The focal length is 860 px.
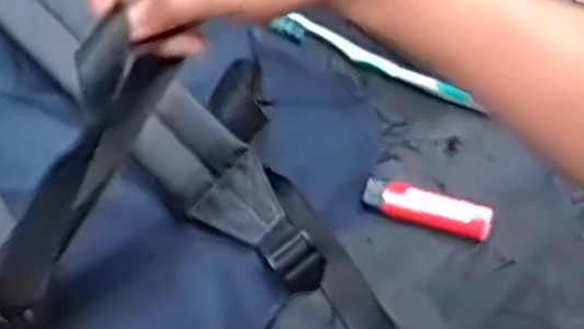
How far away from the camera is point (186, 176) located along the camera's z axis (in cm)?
53.2

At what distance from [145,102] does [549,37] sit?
18.1 cm

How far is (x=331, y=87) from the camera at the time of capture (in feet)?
2.033

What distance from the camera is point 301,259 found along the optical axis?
53.0 centimetres

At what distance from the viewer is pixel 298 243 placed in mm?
532

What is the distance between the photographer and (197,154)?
539 mm

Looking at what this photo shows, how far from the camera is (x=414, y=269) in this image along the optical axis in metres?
0.560

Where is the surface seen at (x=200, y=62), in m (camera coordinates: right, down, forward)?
(-0.065, -0.072, 0.608)

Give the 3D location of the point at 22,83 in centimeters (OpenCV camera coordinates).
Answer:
(-17.5, -5.3, 54.6)

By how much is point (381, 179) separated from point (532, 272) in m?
0.111

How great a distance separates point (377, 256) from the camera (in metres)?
0.562

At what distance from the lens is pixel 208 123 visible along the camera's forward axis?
54.3 cm

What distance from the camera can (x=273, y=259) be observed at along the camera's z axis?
20.82 inches

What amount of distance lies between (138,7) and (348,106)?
0.914ft

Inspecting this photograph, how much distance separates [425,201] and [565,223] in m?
0.092

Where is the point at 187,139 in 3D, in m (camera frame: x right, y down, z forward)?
(-0.066, -0.016, 0.540)
